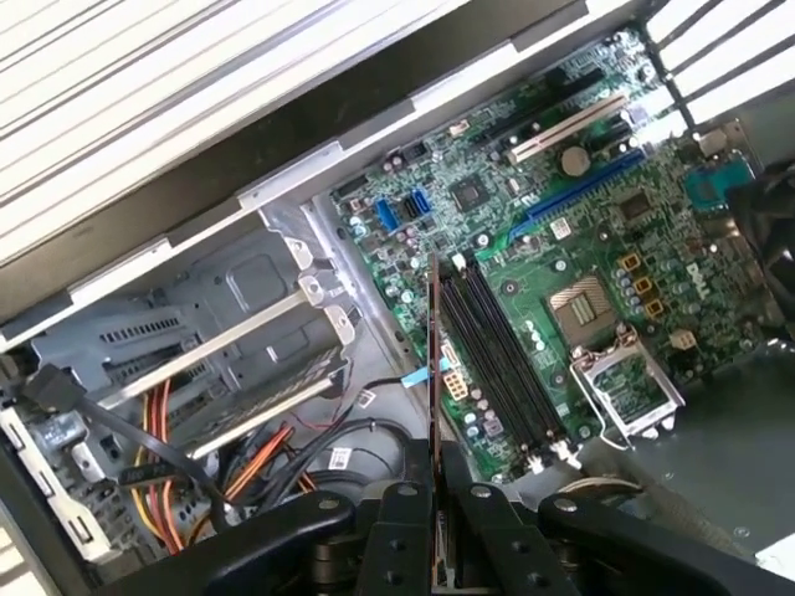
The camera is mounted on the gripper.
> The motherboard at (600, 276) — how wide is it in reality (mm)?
244
